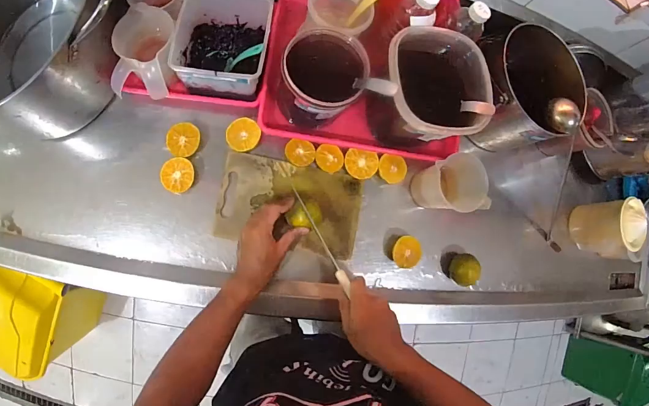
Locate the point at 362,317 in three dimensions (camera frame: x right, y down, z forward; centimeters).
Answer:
(5.6, 16.5, 52.5)

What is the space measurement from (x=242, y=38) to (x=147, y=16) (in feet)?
0.565

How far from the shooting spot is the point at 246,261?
21.69 inches

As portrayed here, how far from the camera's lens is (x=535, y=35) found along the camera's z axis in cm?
55.6

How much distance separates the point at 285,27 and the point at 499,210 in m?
0.582

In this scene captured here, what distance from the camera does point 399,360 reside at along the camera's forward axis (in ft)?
1.557

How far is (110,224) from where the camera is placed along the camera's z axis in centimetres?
58.4

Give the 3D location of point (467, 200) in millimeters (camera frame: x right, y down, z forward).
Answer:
(230, -4, 575)

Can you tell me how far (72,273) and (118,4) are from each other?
1.571ft

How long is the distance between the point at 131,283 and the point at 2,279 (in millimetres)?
545

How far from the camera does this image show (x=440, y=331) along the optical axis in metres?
1.535

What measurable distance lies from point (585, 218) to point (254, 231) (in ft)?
2.477

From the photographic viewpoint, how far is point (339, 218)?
64.9 cm

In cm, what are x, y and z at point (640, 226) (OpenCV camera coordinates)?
(68.0, 5.4, 59.2)

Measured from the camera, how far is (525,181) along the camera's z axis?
2.519 feet

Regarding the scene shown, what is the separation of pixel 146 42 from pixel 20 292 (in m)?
0.749

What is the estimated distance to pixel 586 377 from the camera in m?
1.469

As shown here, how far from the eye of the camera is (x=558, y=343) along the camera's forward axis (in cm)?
167.8
